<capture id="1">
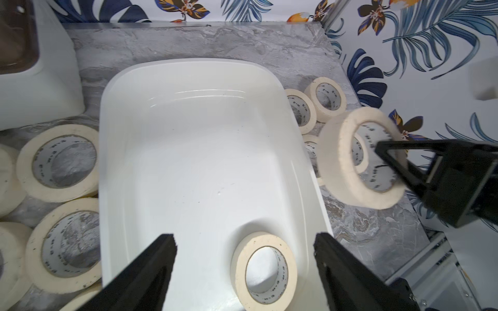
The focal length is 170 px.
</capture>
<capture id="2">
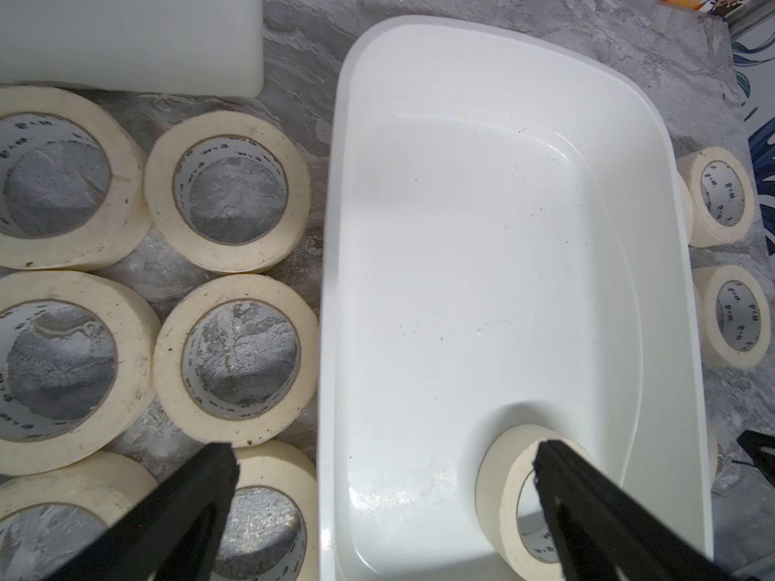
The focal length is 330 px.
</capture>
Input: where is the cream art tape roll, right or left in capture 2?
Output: Left
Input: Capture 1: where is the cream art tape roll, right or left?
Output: Left
